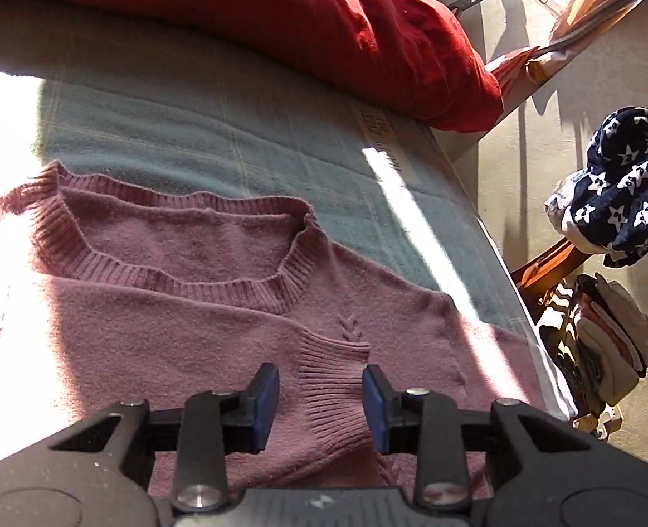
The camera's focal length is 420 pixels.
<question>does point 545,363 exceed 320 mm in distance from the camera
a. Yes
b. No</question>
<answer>a</answer>
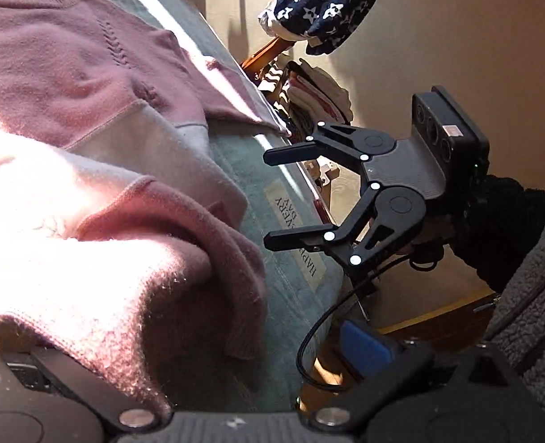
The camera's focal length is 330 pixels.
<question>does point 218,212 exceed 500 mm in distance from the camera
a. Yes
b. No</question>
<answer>b</answer>
